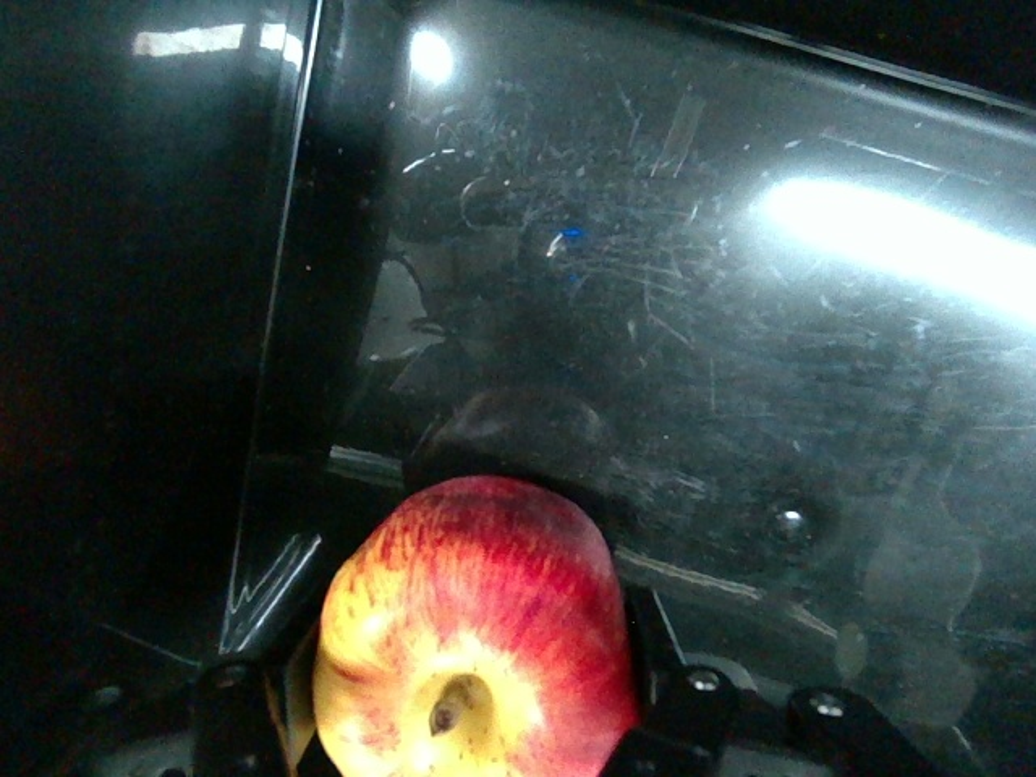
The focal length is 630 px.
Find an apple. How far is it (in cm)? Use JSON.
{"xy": [473, 646], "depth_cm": 12.0}
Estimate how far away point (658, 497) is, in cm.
17.0
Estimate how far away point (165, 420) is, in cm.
18.0
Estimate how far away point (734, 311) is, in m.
0.154
